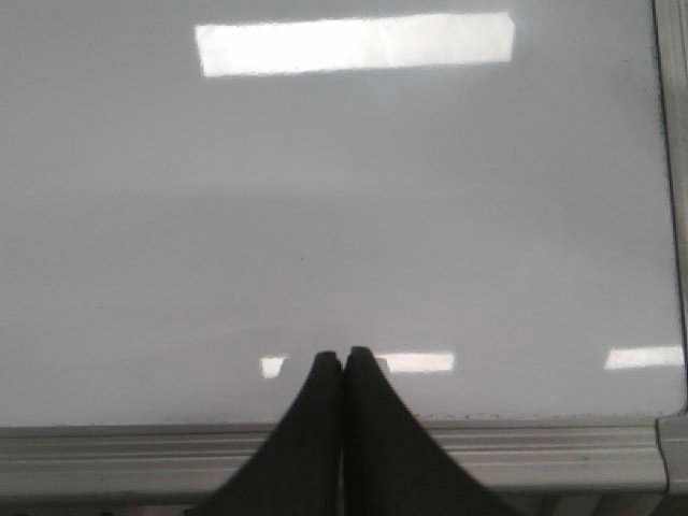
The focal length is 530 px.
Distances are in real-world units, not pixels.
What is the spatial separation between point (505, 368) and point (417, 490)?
0.399ft

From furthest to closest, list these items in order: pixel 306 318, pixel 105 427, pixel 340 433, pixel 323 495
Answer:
pixel 306 318, pixel 105 427, pixel 340 433, pixel 323 495

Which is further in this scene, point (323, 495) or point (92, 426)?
point (92, 426)

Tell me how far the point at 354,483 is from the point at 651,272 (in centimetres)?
16.1

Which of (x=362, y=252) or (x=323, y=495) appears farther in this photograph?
(x=362, y=252)

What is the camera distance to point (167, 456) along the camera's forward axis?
0.501ft

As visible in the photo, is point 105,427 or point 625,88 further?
point 625,88

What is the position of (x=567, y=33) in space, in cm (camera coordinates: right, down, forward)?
(9.2, -8.6, 21.7)

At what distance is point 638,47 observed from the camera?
21.9 centimetres

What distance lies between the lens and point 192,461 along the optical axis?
0.500ft

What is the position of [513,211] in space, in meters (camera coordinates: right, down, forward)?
(0.066, -0.013, 0.201)

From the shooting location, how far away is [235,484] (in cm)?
6.7

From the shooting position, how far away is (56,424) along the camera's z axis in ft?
0.52

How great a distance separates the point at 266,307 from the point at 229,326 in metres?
0.01

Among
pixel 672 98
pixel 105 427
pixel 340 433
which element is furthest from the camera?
pixel 672 98

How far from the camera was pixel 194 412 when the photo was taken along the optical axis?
0.16 metres

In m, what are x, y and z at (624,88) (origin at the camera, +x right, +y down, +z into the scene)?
(0.114, -0.063, 0.215)

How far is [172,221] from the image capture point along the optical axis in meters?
0.19

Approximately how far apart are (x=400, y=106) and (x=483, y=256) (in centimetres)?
6.6

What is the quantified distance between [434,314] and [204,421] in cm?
8.4

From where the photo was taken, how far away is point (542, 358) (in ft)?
0.59

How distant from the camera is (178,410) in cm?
16.4

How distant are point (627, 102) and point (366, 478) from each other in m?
0.20
